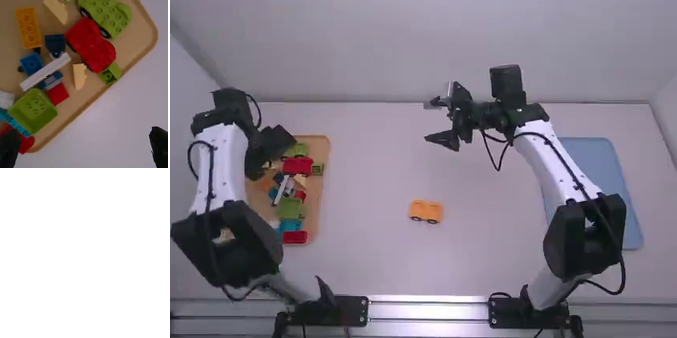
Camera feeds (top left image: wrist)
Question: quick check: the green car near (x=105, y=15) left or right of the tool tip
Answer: right

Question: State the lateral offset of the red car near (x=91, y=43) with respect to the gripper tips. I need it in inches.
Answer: right by 0.4

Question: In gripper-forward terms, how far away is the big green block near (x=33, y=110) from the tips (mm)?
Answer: 130

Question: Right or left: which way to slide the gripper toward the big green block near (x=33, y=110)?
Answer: left

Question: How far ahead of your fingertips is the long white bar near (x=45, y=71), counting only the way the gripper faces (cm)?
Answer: 14.8

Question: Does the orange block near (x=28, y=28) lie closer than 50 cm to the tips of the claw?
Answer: Yes

